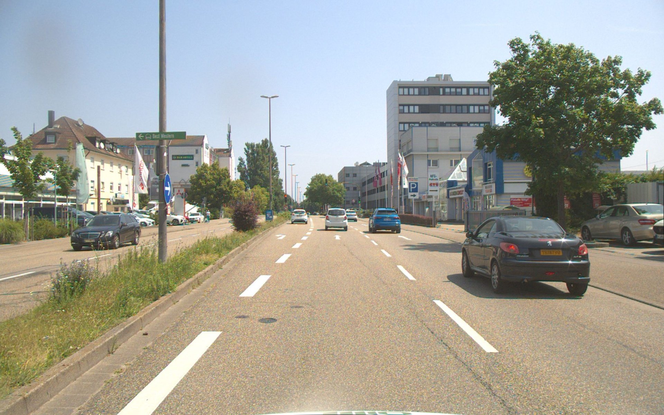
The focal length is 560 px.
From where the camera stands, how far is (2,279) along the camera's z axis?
1464 cm

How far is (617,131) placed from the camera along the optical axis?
22.1 m

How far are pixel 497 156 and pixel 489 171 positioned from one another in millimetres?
32357

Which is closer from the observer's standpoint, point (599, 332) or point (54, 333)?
point (54, 333)

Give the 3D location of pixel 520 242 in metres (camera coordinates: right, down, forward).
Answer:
(3.12, 0.61, 9.48)

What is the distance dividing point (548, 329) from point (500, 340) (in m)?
0.99

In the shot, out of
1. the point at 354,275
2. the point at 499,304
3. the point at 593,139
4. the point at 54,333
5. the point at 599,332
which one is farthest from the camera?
the point at 593,139

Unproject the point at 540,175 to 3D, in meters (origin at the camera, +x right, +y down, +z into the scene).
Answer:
(8.25, -1.12, 22.68)

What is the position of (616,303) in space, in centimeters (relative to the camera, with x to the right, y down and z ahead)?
(473, 161, 947)

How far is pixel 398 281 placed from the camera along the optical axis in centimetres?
1230

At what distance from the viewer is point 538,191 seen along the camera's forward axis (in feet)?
80.2

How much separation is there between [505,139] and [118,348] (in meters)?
20.0

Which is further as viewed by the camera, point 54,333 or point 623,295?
point 623,295

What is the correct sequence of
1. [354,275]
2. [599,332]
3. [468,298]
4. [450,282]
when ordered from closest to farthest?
[599,332], [468,298], [450,282], [354,275]

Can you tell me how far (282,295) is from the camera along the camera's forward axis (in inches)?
409

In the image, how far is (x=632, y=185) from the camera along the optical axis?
26.7 metres

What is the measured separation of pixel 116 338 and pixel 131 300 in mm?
1421

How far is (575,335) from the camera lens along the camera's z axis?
7.10m

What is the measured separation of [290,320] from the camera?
317 inches

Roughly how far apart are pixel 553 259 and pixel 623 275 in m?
5.01

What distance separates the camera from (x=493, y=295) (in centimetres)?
1044

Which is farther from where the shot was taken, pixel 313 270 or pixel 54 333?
pixel 313 270

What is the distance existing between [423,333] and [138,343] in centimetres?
353
